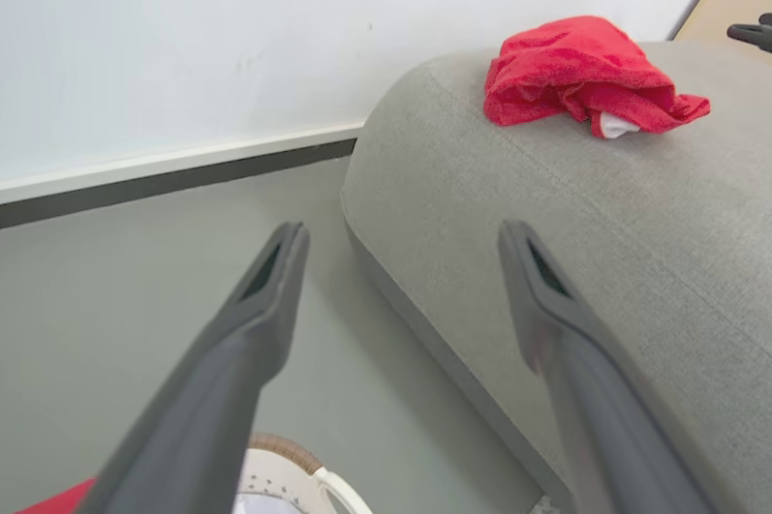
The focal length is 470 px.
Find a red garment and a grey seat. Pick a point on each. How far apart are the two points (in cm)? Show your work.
Red garment: pixel (574, 67), depth ≈ 39.9 cm
Grey seat: pixel (691, 235), depth ≈ 37.8 cm
Offset across the image ≈ 16.7 cm
Depth offset = 39.9 - 37.8 = 2.1 cm
Total distance = sqrt(offset across the image^2 + depth offset^2) = sqrt(16.7^2 + 2.1^2) = 16.8 cm
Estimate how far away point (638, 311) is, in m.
0.37
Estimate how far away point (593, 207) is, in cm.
40.1
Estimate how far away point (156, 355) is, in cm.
51.5
